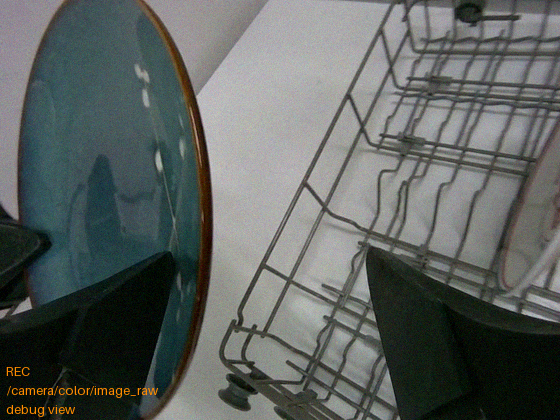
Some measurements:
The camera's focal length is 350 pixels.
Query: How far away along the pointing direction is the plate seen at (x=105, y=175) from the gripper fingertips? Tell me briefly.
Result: The axial distance from the jaws to the plate seen at (x=105, y=175) is 5.1 centimeters.
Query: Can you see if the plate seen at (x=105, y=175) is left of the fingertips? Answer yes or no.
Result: yes
